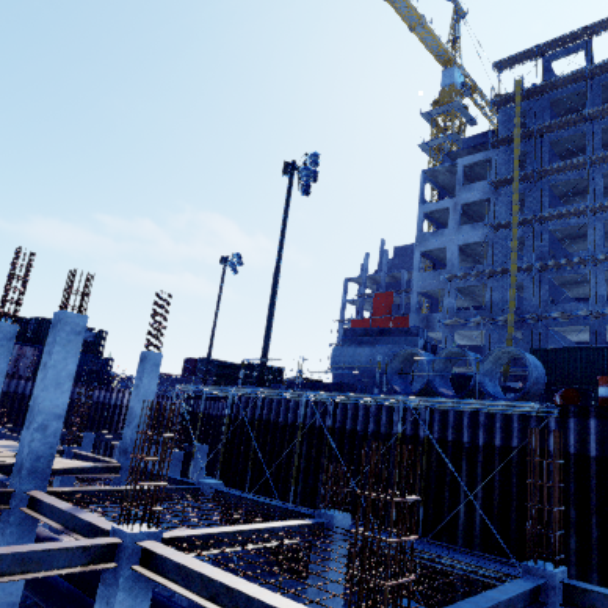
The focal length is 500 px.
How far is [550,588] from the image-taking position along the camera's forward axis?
26.7 feet

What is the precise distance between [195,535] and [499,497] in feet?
27.7

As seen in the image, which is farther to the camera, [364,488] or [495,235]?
[495,235]

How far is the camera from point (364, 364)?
22.0 metres

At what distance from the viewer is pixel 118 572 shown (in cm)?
827

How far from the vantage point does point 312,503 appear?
709 inches

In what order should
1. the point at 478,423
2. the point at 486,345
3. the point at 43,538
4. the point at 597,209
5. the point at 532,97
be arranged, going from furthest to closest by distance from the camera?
the point at 532,97 > the point at 486,345 > the point at 597,209 > the point at 43,538 > the point at 478,423

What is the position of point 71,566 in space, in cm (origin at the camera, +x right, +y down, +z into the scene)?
(-345, 395, 799)

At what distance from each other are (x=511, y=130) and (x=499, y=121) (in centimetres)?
182

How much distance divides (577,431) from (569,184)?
33762 millimetres

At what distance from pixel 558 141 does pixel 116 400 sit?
4351 centimetres

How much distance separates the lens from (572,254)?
3645cm

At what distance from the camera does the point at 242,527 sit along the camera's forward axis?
10215 mm

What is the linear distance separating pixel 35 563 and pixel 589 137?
43.6m

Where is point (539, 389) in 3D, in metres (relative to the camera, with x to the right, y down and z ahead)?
(7.15, 2.57, 14.52)

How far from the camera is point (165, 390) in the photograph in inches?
2345

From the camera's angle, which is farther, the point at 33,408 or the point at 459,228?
the point at 459,228

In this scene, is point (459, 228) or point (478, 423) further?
point (459, 228)

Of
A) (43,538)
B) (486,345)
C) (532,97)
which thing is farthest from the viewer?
(532,97)

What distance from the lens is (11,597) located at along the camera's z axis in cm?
1163

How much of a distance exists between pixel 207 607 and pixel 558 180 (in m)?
41.1

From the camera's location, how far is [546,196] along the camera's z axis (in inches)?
1539

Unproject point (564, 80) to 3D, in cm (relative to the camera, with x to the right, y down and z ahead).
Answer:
(2168, -1850, 3936)
